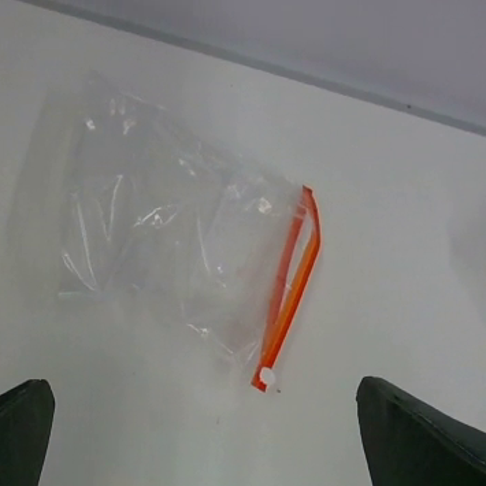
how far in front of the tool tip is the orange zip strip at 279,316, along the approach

Approximately 0.26 m.

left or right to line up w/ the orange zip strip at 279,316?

Right!

